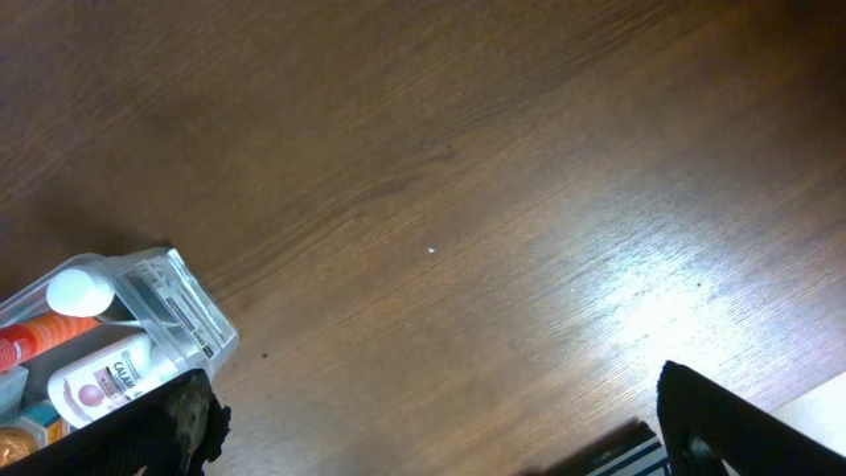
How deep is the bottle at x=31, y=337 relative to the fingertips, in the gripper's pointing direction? 6.8 inches.
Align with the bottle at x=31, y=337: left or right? Left.
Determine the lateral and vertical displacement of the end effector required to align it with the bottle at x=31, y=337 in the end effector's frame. 11.0 inches left / 4.8 inches down.
